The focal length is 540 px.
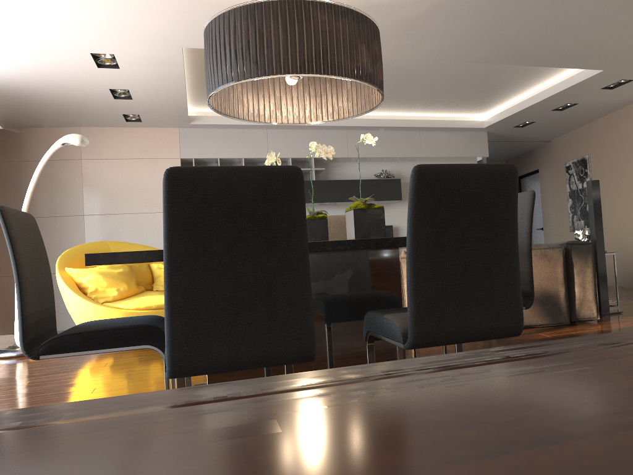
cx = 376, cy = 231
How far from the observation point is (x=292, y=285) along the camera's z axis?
61.0 inches

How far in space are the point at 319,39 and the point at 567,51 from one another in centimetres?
378

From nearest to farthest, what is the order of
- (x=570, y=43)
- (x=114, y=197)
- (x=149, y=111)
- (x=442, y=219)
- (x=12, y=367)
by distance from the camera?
(x=442, y=219) < (x=12, y=367) < (x=570, y=43) < (x=149, y=111) < (x=114, y=197)

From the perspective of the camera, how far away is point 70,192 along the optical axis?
671 centimetres

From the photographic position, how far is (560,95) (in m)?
6.71

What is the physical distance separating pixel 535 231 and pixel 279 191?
971cm

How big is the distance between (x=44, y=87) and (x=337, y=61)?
440 centimetres

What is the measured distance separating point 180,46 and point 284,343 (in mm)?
3727

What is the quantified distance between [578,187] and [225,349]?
8231mm

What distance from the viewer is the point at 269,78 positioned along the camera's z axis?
2.15 metres

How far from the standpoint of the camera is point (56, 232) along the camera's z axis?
21.9 ft

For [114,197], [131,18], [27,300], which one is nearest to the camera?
[27,300]

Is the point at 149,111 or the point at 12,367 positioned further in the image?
the point at 149,111

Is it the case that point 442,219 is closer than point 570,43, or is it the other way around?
point 442,219

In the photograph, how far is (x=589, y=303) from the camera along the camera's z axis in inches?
181

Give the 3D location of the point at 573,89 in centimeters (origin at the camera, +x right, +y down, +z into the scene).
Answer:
(235, -170, 647)

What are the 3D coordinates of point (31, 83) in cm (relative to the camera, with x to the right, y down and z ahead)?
(-325, -140, 514)

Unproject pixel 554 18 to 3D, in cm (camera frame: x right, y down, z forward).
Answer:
(144, -172, 439)

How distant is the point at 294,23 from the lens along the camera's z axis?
6.94 feet

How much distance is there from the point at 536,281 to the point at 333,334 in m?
2.52

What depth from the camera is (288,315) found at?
1.54m

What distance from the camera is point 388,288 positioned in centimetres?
254

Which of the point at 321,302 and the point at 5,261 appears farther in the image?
the point at 5,261
